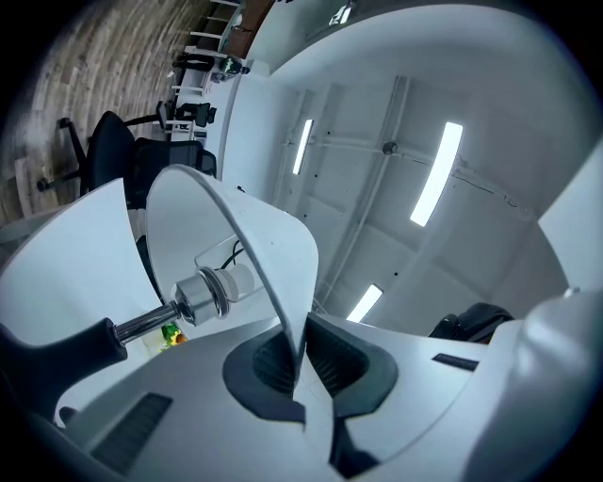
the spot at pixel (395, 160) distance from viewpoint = 1.87 m
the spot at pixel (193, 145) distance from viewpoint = 0.83 m
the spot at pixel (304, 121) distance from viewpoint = 2.82 m
